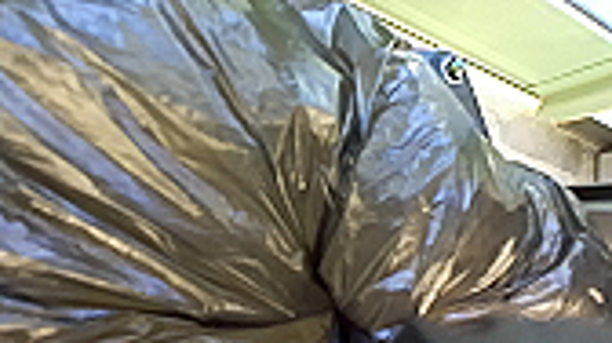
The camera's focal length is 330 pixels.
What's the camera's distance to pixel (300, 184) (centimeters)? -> 12.6 cm
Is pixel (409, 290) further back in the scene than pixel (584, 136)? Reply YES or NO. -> NO
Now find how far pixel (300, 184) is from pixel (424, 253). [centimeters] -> 5.2 cm
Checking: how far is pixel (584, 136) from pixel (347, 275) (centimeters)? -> 132.9 cm
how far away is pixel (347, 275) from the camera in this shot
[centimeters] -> 12.0 cm
